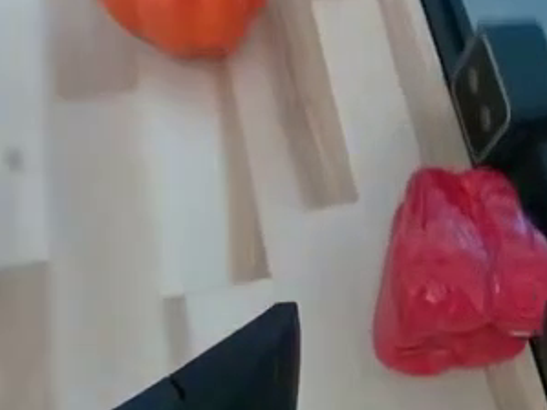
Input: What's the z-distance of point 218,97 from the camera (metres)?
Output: Approx. 0.283 metres
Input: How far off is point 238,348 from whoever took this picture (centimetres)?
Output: Approx. 8.6 centimetres
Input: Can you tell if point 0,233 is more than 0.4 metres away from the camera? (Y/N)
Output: N
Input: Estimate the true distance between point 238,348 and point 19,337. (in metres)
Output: Approx. 0.190 metres
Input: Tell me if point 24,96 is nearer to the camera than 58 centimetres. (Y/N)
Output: Y
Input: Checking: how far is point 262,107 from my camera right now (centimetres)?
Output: Approx. 28.0 centimetres
